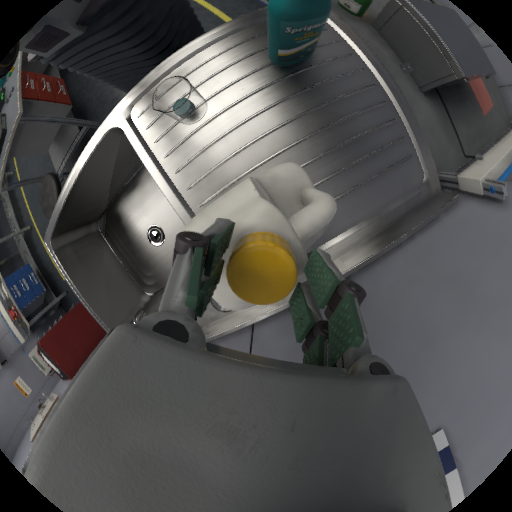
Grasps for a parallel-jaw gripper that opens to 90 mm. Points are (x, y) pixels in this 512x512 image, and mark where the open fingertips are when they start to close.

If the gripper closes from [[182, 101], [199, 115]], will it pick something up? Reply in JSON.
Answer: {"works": true}

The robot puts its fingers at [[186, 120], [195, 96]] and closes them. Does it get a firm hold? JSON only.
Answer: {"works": false, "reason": "finger_hits_object"}

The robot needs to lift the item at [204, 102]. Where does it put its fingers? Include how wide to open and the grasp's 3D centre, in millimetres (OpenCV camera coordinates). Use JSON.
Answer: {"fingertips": [[174, 126], [205, 86]], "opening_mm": 87, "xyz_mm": [-111, -252, 242]}

